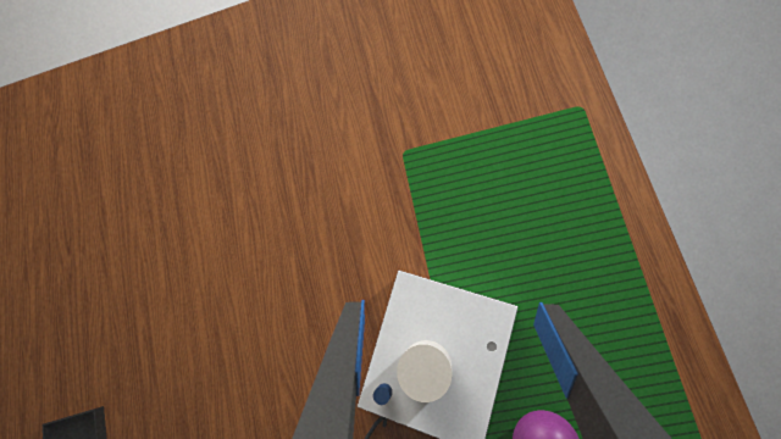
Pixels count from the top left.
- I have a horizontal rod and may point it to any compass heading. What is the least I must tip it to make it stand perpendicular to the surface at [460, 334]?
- around 90°
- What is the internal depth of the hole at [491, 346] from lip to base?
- around 0.5 centimeters
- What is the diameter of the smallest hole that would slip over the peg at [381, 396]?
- around 1.5 centimeters
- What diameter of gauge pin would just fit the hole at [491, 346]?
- around 1.0 centimeters
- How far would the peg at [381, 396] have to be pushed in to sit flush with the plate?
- around 1.7 centimeters
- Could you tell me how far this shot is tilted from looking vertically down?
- around 15°
